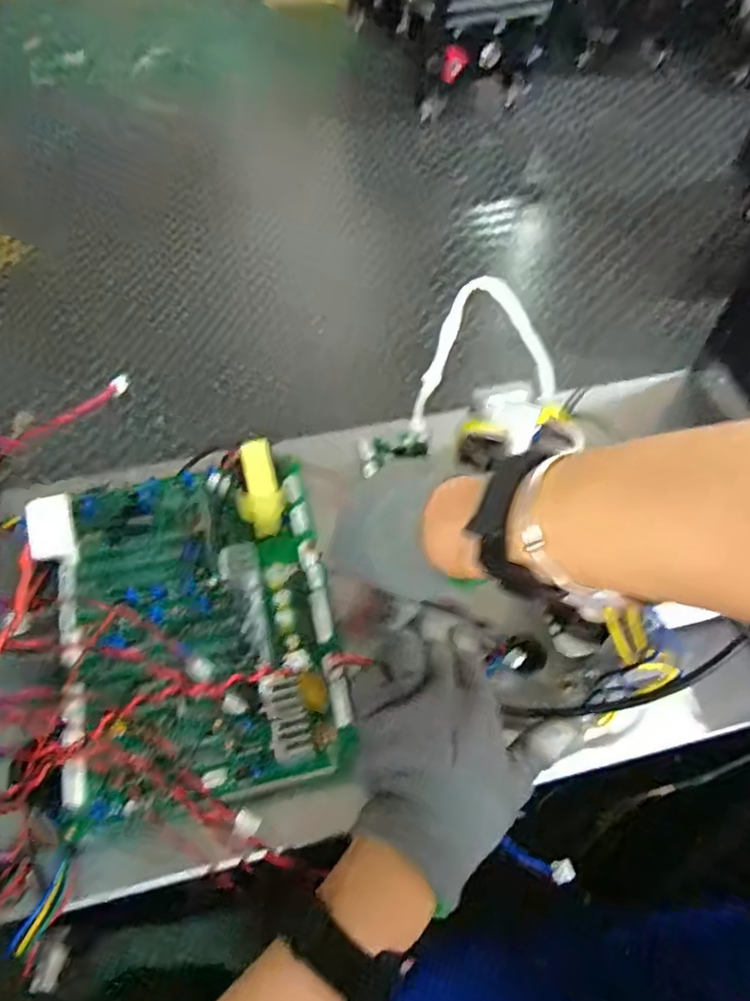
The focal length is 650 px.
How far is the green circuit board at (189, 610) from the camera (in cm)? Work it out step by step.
Endpoints: (176, 471), (237, 803)
Physical size ≈ 21.6 cm
Size in the image = √((237 − 176)² + (803 − 471)²) = 338 px
Distance = focal length × physical size / size in the image = 650 × 21.6 / 338 = 41.5 cm
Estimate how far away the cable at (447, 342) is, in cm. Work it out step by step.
Endpoints: (502, 279), (411, 432)
Physical size ≈ 12.7 cm
Size in the image = √((502 − 411)² + (432 − 279)²) = 178 px
Distance = focal length × physical size / size in the image = 650 × 12.7 / 178 = 46.4 cm
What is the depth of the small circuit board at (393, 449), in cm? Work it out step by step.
Endpoints: (359, 460), (427, 434)
Physical size ≈ 5.6 cm
Size in the image = √((427 − 359)² + (460 − 434)²) = 73 px
Distance = focal length × physical size / size in the image = 650 × 5.6 / 73 = 49.9 cm
